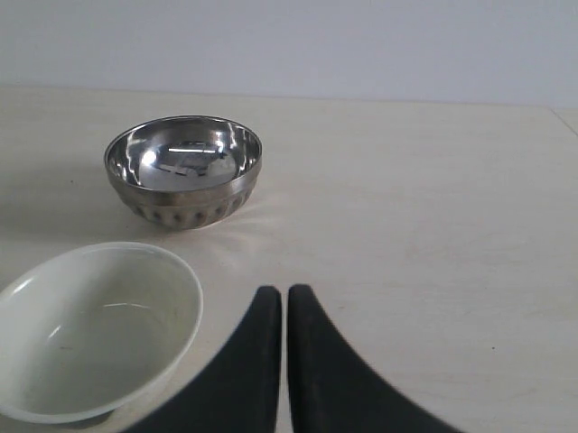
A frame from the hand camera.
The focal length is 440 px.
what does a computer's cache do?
it keeps frequently used data close at hand so the computer can get to it faster.

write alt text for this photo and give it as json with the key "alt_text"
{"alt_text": "a white bowl and a shiny metal bowl on a pale tabletop, with dark gripper fingers reaching in from the bottom"}

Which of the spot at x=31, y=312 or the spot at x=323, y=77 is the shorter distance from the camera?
The spot at x=31, y=312

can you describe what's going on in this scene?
two bowls, one white and one shiny metal, sit on the left side of a pale table. a pair of dark gripper fingers reaches in from the bottom edge, and the rest of the table looks empty.

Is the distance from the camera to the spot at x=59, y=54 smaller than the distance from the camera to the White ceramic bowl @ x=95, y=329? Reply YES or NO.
NO

